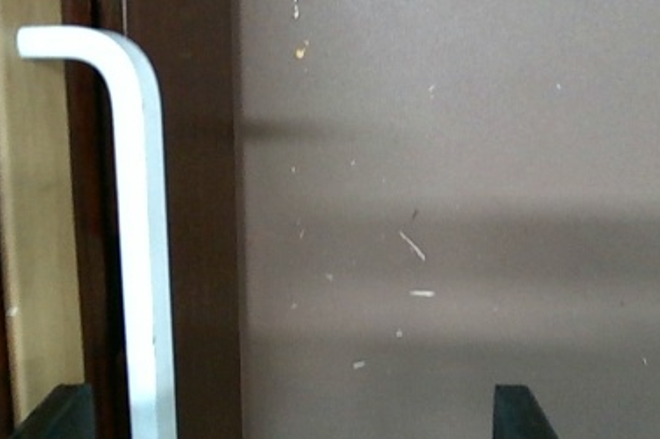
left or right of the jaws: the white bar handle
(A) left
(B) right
(A) left
